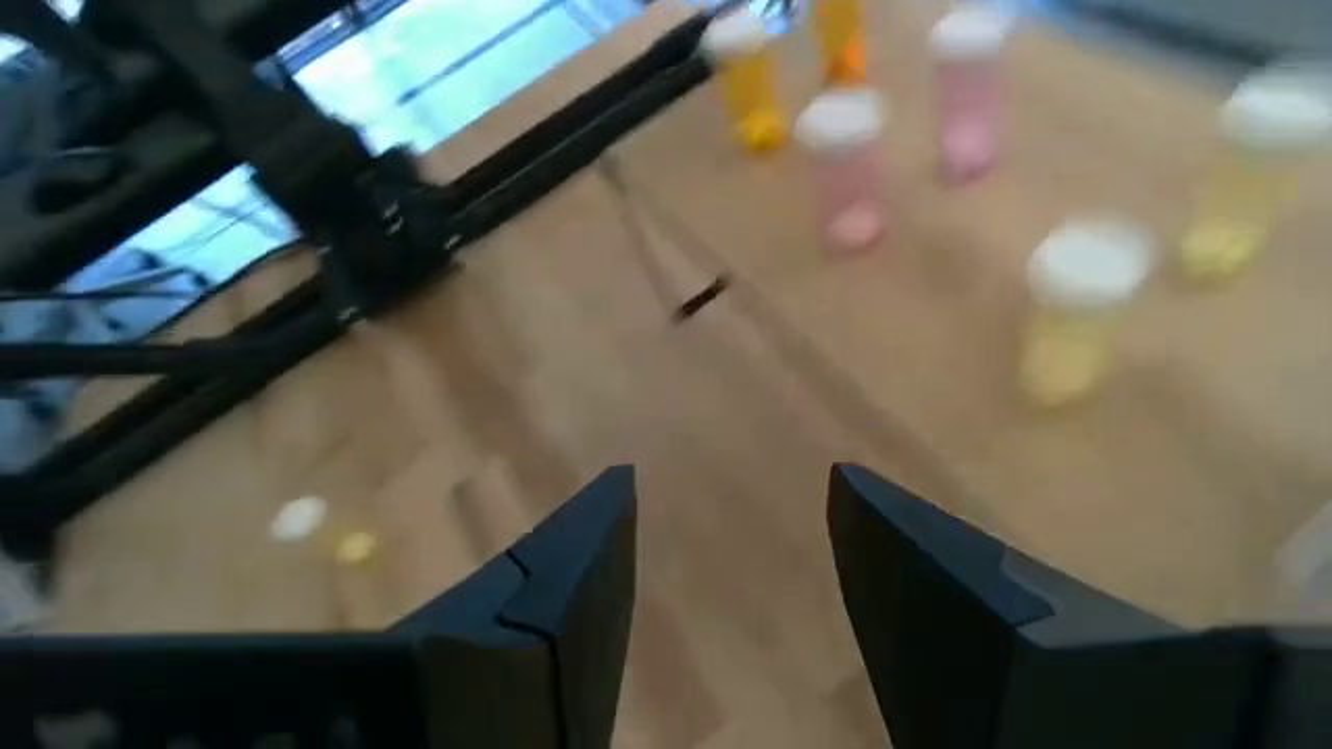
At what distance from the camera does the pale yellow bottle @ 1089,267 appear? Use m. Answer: around 0.18 m
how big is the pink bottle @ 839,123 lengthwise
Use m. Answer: around 0.06 m
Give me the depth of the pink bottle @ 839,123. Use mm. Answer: around 235 mm
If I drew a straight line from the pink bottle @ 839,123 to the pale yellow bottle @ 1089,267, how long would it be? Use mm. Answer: around 98 mm
